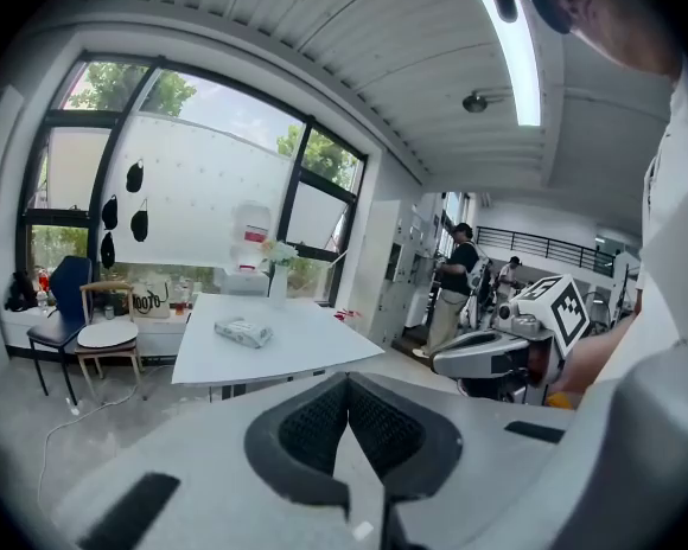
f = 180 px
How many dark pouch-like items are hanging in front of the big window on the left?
There are four dark items hanging there.
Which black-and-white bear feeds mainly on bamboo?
The giant panda
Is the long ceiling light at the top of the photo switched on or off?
The ceiling light is switched on.
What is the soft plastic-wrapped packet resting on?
It is resting on a white table.
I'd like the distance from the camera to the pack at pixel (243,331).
0.53 m
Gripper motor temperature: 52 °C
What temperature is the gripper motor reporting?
The gripper motor is reporting 52 °C.
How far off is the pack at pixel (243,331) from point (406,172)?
3.06 m
